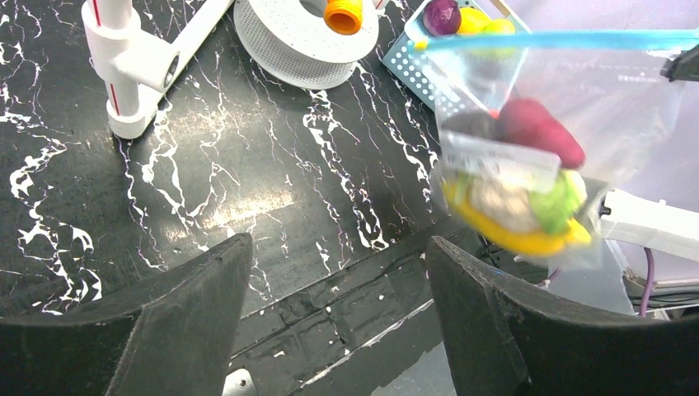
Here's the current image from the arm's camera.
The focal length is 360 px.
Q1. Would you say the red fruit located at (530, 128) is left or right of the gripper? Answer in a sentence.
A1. To reach the red fruit located at (530, 128), the hand has to go right.

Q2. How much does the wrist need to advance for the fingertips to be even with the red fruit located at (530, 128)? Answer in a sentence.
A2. The axial distance from the jaws to the red fruit located at (530, 128) is 18.2 cm.

